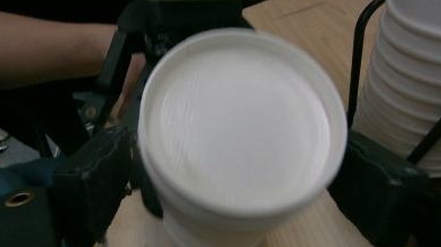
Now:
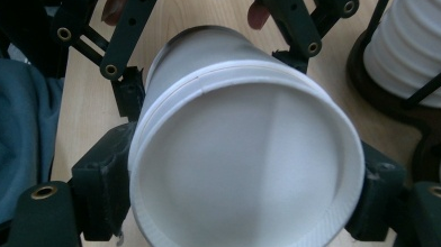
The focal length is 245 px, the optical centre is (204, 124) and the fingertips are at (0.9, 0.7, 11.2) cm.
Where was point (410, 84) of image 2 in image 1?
[407, 143]
